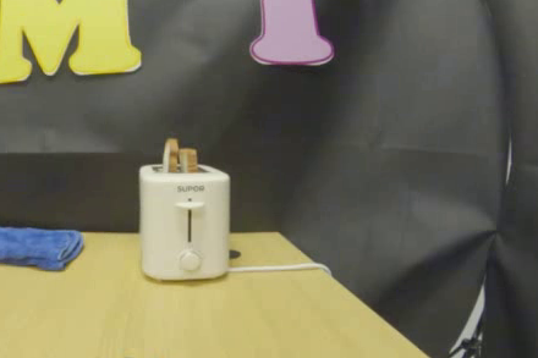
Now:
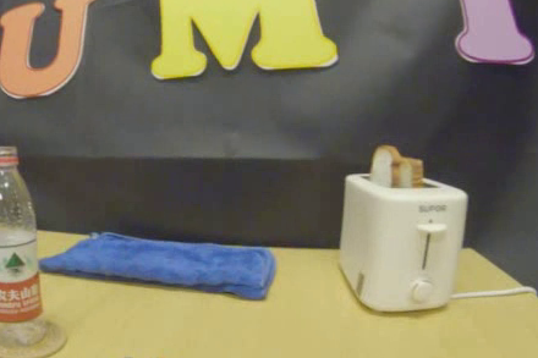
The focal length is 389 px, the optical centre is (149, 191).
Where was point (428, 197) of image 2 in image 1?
[191, 179]
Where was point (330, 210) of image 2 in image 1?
[134, 198]
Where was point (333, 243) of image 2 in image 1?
[136, 227]
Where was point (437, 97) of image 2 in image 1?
[230, 95]
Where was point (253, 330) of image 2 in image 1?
[44, 296]
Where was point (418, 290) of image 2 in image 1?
[186, 260]
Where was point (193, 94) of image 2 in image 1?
[20, 97]
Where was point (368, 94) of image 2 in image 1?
[167, 95]
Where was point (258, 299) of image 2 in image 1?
[56, 271]
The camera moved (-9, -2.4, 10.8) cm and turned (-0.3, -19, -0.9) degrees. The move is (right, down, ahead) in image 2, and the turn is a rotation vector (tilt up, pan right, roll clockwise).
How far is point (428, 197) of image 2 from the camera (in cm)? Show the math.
In image 1: (191, 179)
Lens distortion: too large to triangulate
Depth ≈ 34.1 cm
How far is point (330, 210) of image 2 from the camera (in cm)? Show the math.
In image 1: (134, 198)
Lens distortion: too large to triangulate
Depth ≈ 59.6 cm
